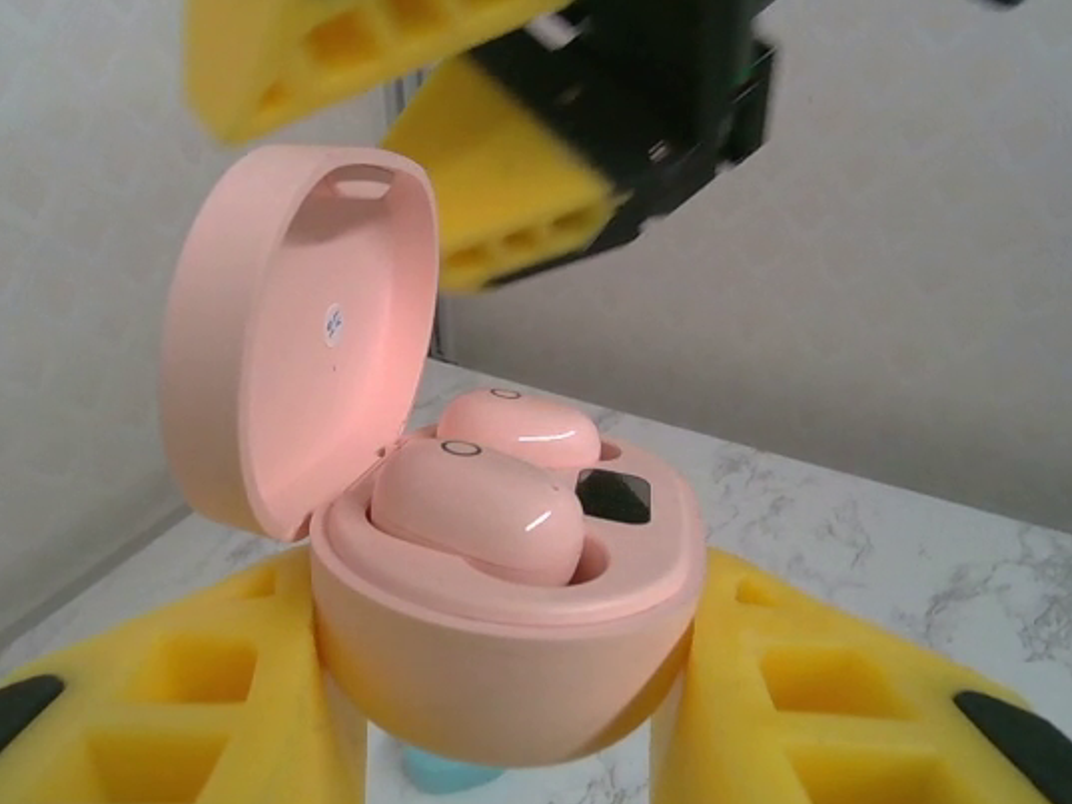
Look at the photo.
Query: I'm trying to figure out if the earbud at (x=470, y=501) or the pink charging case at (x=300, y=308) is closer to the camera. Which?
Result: Comparing the earbud at (x=470, y=501) and the pink charging case at (x=300, y=308), the smaller distance from the camera belongs to the earbud.
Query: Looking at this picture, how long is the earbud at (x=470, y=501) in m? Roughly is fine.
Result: Along its longest axis, the earbud at (x=470, y=501) measures 0.02 metres.
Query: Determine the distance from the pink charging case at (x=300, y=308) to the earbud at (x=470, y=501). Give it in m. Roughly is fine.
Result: The 3D distance between the pink charging case at (x=300, y=308) and the earbud at (x=470, y=501) comes to 0.03 metres.
